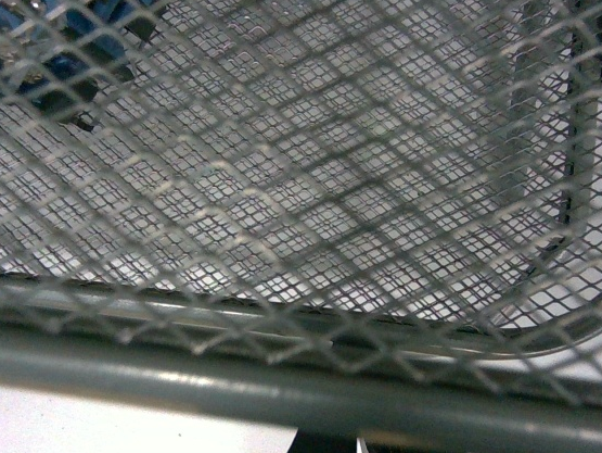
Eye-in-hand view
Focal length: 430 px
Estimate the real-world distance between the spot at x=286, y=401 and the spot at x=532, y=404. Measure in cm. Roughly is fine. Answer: That's roughly 4 centimetres.
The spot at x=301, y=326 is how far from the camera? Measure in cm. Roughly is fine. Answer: 8 centimetres, roughly.
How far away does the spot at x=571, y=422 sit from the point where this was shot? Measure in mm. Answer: Around 67 millimetres.
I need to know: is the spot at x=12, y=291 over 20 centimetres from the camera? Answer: no
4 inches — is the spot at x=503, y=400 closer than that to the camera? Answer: yes
